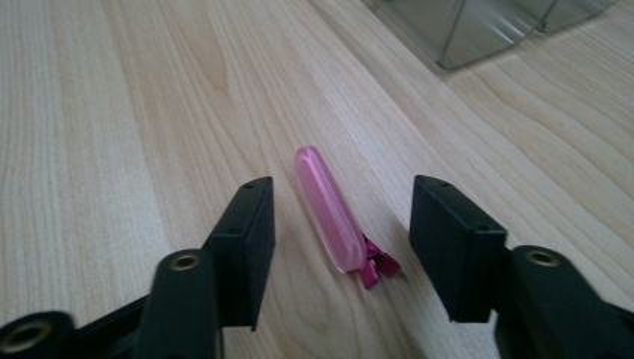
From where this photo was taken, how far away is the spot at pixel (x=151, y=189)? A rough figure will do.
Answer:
Maybe 12 centimetres.
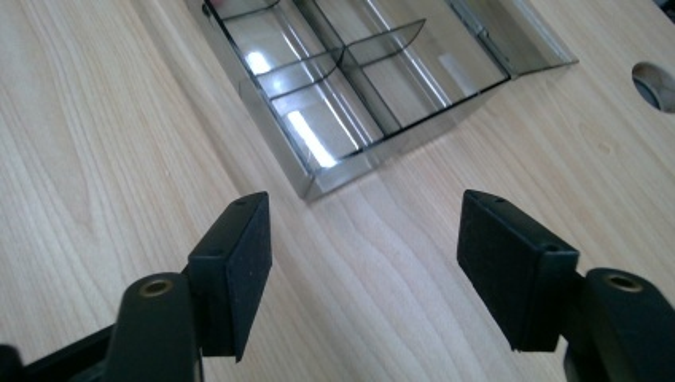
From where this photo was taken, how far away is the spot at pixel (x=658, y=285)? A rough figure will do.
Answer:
Maybe 21 centimetres.
